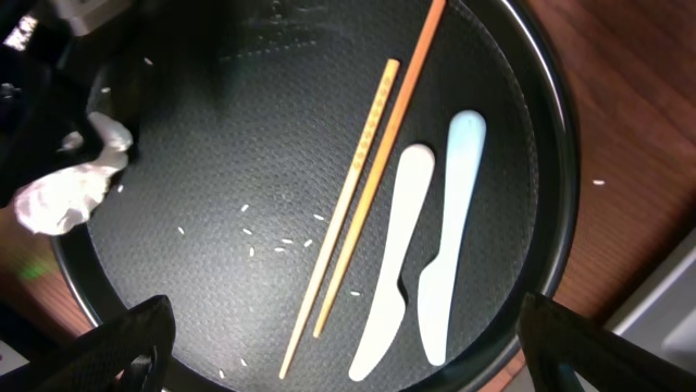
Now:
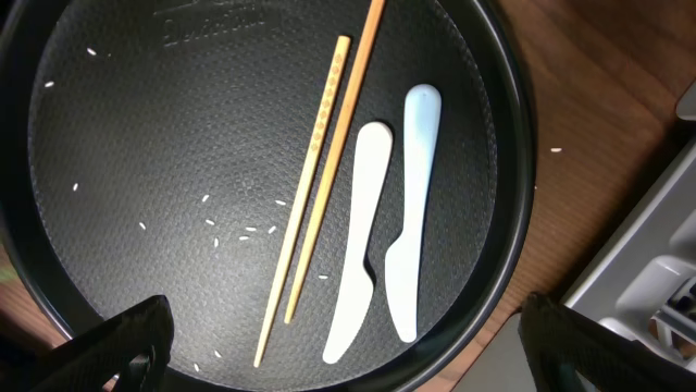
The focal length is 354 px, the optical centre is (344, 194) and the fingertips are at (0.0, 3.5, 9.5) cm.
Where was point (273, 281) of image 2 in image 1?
[305, 294]
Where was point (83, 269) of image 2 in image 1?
[120, 268]
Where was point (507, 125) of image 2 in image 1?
[550, 151]
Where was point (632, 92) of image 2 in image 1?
[681, 129]
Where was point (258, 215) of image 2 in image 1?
[295, 228]
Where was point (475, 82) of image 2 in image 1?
[521, 110]
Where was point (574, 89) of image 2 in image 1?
[620, 123]
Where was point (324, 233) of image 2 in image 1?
[359, 250]
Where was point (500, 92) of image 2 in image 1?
[546, 121]
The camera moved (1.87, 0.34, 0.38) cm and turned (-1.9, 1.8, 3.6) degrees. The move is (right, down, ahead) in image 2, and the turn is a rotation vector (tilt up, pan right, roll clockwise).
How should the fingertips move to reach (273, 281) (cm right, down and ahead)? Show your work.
Same point in image 1: (305, 294)
Lens distortion: small
With the camera's turn undone = (305, 294) rotated by (1.9, -1.8, -3.6) degrees = (300, 284)
Shift in x = 300 - 273 = 27 px
Pixels from centre = 300 - 344 = -44 px
Depth = (focal length * move right - pixels from centre * move ahead) / shift = (354 * 1.87 - (-44) * 0.38) / 27 = (661.98 - (-16.72)) / 27 = 678.7 / 27 = 25.1 cm
Right of the camera = (x - centre x) * depth / focal length = (273 - 344) * 25.1 / 354 = -5.0 cm
Down from the camera = (y - centre y) * depth / focal length = (281 - 194) * 25.1 / 354 = 6.2 cm
From the fingertips = (right, down, depth) - fingertips = (-5.0, 6.2, 25.1) - (0.0, 3.5, 9.5) = (-5.0, 2.7, 15.6) cm
Between the fingers? no
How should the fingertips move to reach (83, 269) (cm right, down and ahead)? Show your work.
Same point in image 1: (120, 268)
Lens distortion: small
With the camera's turn undone = (120, 268) rotated by (1.9, -1.8, -3.6) degrees = (111, 272)
Shift in x = 111 - 83 = 28 px
Pixels from centre = 111 - 344 = -233 px
Depth = (focal length * move right - pixels from centre * move ahead) / shift = (354 * 1.87 - (-233) * 0.38) / 28 = (661.98 - (-88.54)) / 28 = 750.52 / 28 = 26.8 cm
Right of the camera: about -20.1 cm
Down from the camera: about 5.8 cm
From the fingertips = (right, down, depth) - fingertips = (-20.1, 5.8, 26.8) - (0.0, 3.5, 9.5) = (-20.1, 2.3, 17.3) cm
Between the fingers? no
